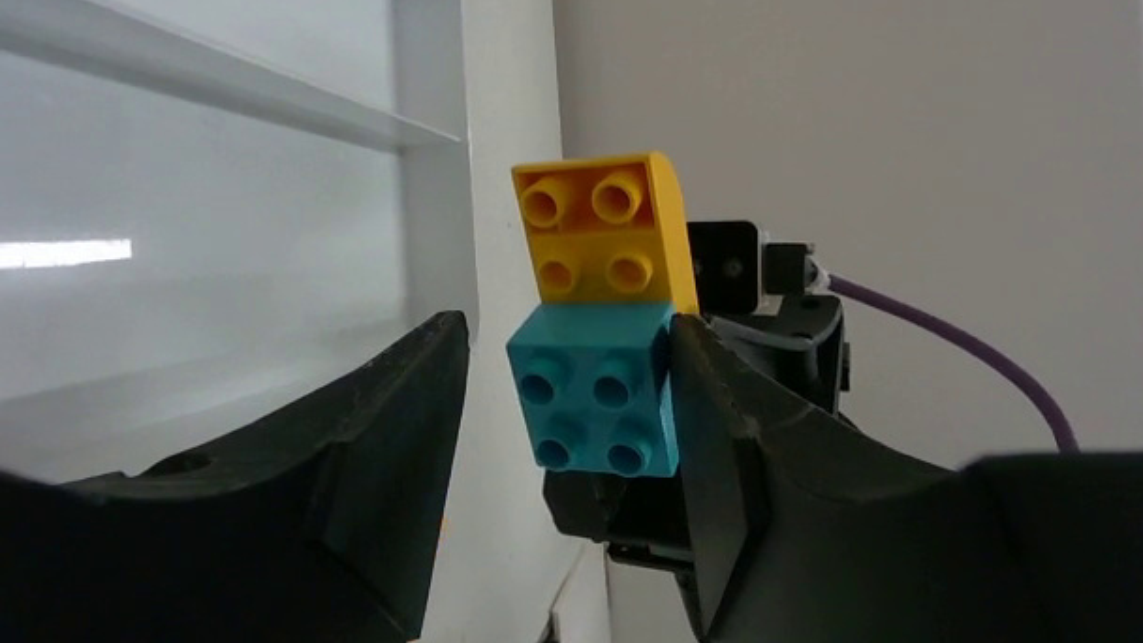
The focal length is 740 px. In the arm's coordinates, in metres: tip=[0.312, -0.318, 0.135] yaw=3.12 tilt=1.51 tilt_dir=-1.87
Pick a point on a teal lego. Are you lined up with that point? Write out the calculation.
Teal lego: pixel (594, 392)
Where the gripper would land if lowered vertically: (52, 364)
Gap right in the image: about 0.005 m
Gap up in the image: about -0.013 m
Image right, in the arm's axes = (cos(yaw), sin(yaw)) = (cos(3.12), sin(3.12)) = (-1.000, 0.022)
Image up, in the arm's axes = (-sin(yaw), cos(yaw)) = (-0.022, -1.000)
Move = gap right * image right + gap up * image up = 0.005 * (-1.000, 0.022) + (-0.013) * (-0.022, -1.000) = (-0.005, 0.013) m
Goal = tip + move = (0.312, -0.318) + (-0.005, 0.013) = (0.307, -0.305) m
Length of the move = sqrt((-0.005)^2 + 0.013^2) = 0.014 m
Lined up (within 0.02 m)? 0.014 < 0.02, so yes
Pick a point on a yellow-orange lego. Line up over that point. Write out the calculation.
Yellow-orange lego: pixel (602, 228)
Where the gripper would land if lowered vertically: (52, 364)
Gap right in the image: about 0.001 m
Gap up in the image: about 0.022 m
Image right, in the arm's axes = (cos(yaw), sin(yaw)) = (cos(3.12), sin(3.12)) = (-1.000, 0.022)
Image up, in the arm's axes = (-sin(yaw), cos(yaw)) = (-0.022, -1.000)
Move = gap right * image right + gap up * image up = 0.001 * (-1.000, 0.022) + 0.022 * (-0.022, -1.000) = (-0.001, -0.022) m
Goal = tip + move = (0.312, -0.318) + (-0.001, -0.022) = (0.311, -0.340) m
Length of the move = sqrt((-0.001)^2 + (-0.022)^2) = 0.022 m
Lined up before moving (within 0.02 m)? 0.022 >= 0.02, so no
